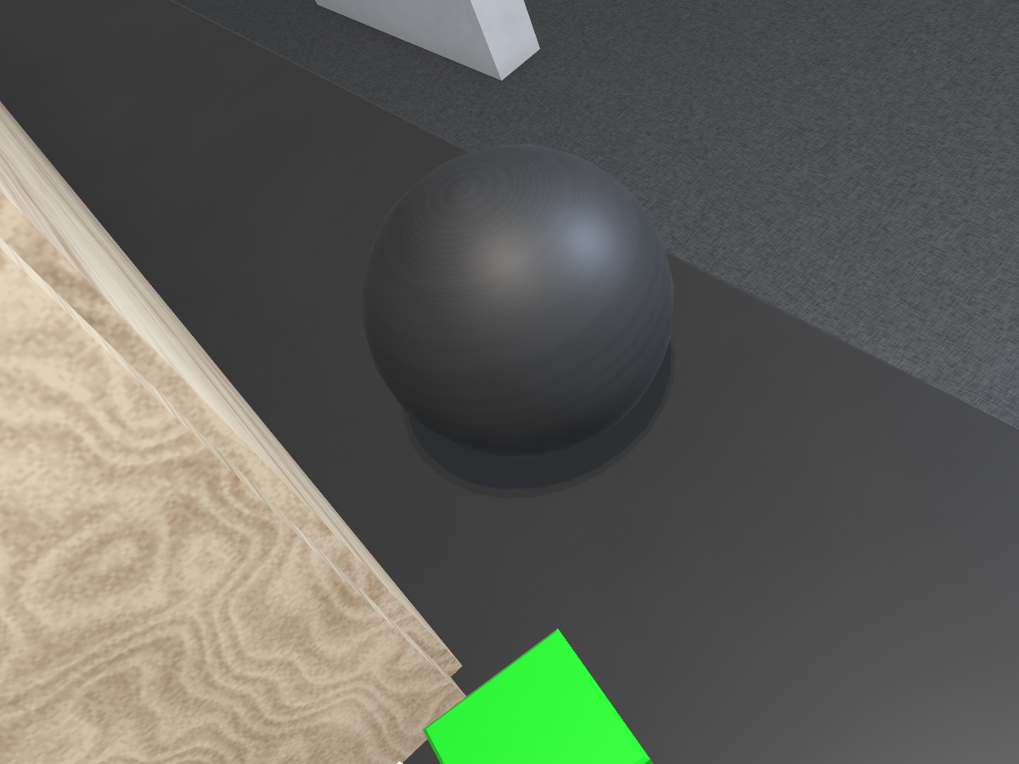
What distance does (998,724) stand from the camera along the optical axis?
0.166 meters

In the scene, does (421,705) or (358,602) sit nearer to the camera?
(358,602)

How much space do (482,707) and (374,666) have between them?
0.027 meters

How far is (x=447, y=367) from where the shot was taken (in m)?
0.188

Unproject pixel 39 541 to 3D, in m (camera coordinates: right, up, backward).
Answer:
(-0.059, -0.020, -0.117)

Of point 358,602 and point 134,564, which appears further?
point 358,602

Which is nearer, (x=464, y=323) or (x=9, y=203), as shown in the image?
(x=9, y=203)

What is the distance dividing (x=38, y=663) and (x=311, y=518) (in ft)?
0.146

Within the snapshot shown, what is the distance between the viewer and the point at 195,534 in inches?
5.18

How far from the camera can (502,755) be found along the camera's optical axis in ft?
0.496

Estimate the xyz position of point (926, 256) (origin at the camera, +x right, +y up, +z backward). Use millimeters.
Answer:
(531, 159, -1183)

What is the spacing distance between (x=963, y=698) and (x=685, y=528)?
0.207 ft

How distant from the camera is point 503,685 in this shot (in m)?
0.158

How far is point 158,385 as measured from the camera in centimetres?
12.4

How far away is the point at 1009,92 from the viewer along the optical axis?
130.6 centimetres

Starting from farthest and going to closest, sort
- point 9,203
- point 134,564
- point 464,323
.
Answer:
point 464,323 > point 134,564 > point 9,203

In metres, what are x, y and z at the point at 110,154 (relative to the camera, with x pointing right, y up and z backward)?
(-0.173, 0.098, -0.403)

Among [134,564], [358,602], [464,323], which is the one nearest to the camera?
[134,564]

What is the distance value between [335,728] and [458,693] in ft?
0.100

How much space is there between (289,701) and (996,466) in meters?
0.149

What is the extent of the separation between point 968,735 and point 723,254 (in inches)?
46.28

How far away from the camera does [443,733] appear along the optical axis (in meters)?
0.156

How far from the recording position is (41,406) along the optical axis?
4.25 inches
